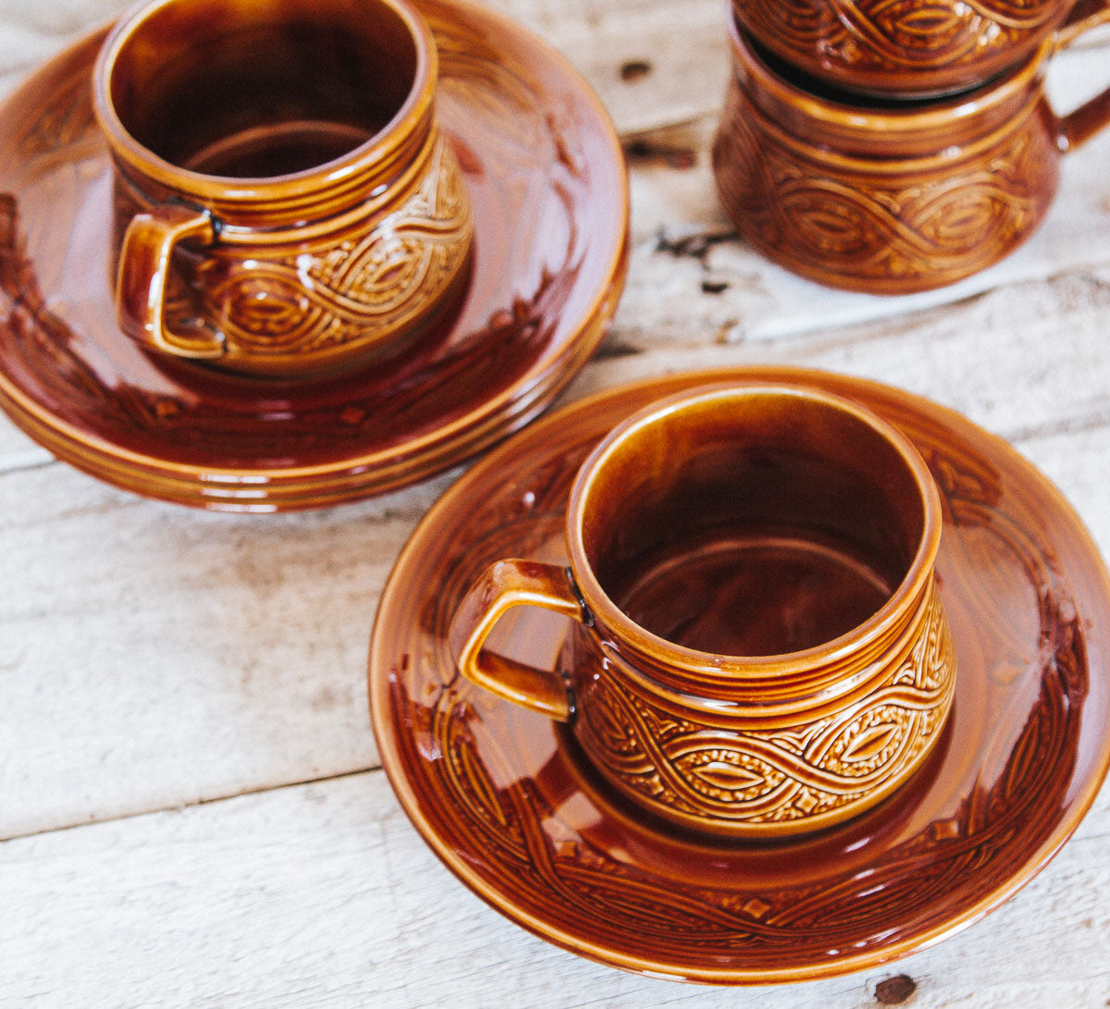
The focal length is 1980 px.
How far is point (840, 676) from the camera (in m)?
0.41
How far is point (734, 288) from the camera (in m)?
0.59
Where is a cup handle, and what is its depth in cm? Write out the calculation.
Location: (487, 615)
Endpoints: (511, 559), (518, 704)
Size in the image = √((518 − 511)² + (704 − 559)²) = 145 px
Actual size ≈ 3.1 cm
Distance from the camera = focal length × actual size / size in the image = 1980 × 3.1 / 145 = 42.3 cm
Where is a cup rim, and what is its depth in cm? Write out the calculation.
Location: (779, 660)
Endpoints: (570, 550), (939, 544)
Size in the image = √((939 − 570)² + (550 − 544)²) = 369 px
Actual size ≈ 7.7 cm
Distance from the camera = focal length × actual size / size in the image = 1980 × 7.7 / 369 = 41.3 cm
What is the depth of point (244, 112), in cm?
58.6
